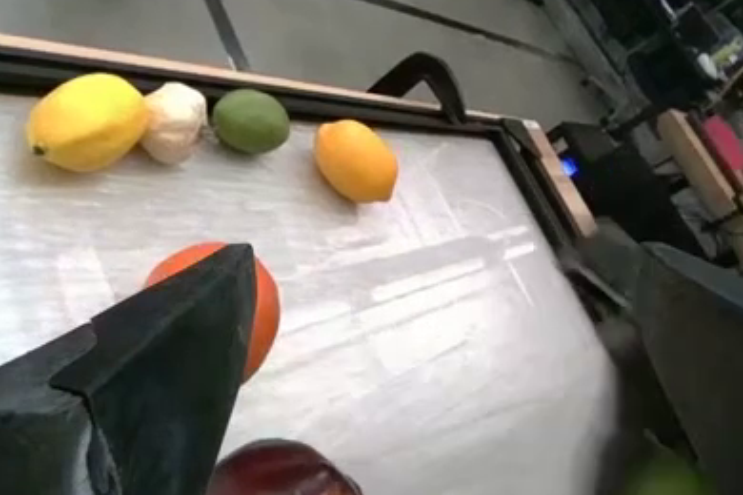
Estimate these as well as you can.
Stitching this image onto the right end of a panorama, would the yellow fruit seen at (86, 124) sit nearer the stitch line than the far edge?
a: yes b: no
a
With x increasing to the right across the image, is the x-coordinate of the green fruit seen at (252, 124) greater than that of the yellow fruit seen at (86, 124)?
a: yes b: no
a
